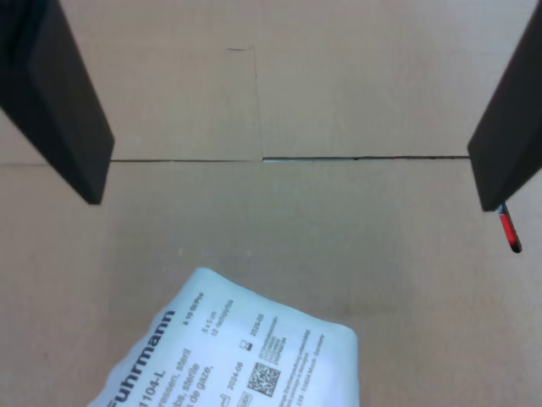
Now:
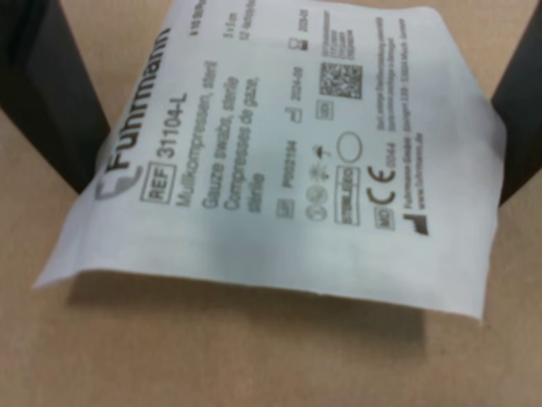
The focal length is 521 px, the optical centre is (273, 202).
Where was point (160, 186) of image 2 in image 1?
out of view
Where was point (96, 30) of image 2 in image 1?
[111, 280]
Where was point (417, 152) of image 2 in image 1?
out of view
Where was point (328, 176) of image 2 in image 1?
out of view
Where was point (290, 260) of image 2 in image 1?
out of view
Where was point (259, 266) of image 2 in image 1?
out of view
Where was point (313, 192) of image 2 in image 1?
out of view
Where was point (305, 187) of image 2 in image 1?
out of view
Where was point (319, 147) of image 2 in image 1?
out of view
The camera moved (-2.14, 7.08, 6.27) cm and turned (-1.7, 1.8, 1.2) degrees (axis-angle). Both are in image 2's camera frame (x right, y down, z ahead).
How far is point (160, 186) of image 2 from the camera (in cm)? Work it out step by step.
Match in image 1: out of view, so can't triangulate
Depth by eye ≈ 9.0 cm
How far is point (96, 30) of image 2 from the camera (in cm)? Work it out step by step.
Match in image 1: (111, 280)
Lens distortion: small
Corrected for the turn = (111, 280) rotated by (1.7, -1.8, -1.2) degrees = (95, 269)
Parallax in y = 269 - 30 = 239 px
Pixels from centre = 269 - 202 = 67 px
Depth = (focal length × move down - pixels from centre × move ahead) / parallax = (521 × 7.08 - 67 × 6.27) / 239 = (3688.68 - 420.09) / 239 = 3268.59 / 239 = 13.7 cm
